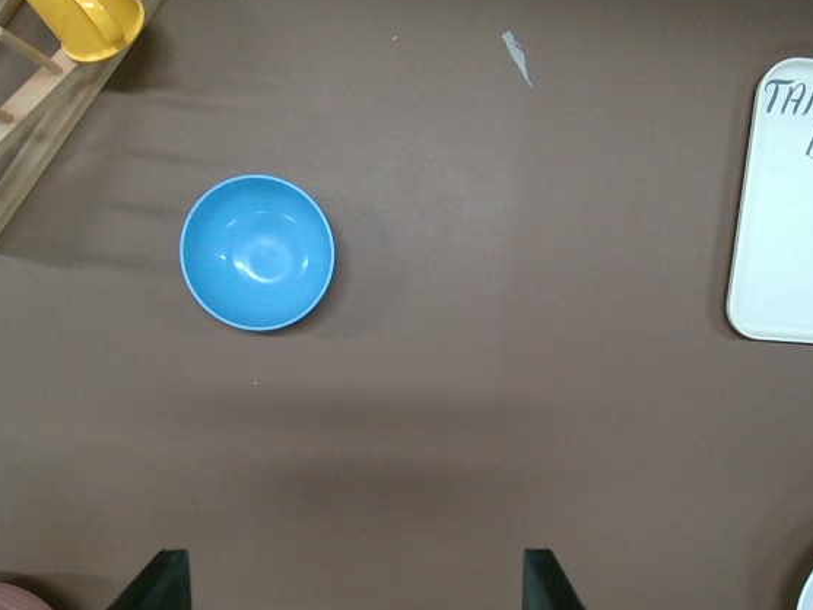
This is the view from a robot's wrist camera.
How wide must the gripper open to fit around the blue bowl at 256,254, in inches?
Roughly 5.4 inches
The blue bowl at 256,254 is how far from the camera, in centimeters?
Roughly 53.0 centimeters
